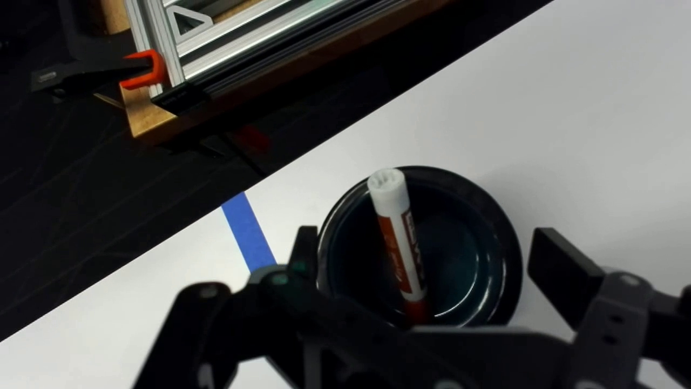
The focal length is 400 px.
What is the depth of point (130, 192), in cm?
129.0
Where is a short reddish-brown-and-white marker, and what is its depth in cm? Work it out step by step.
Position in the image: (399, 243)
Edges: (386, 249), (416, 243)
Span in the image = √((416 - 386)² + (249 - 243)²) = 31 px
True span ≈ 1.6 cm
Depth = focal length · true span / span in the image = 400 · 1.6 / 31 = 20.6 cm
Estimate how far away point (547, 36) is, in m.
0.287
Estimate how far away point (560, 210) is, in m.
0.269
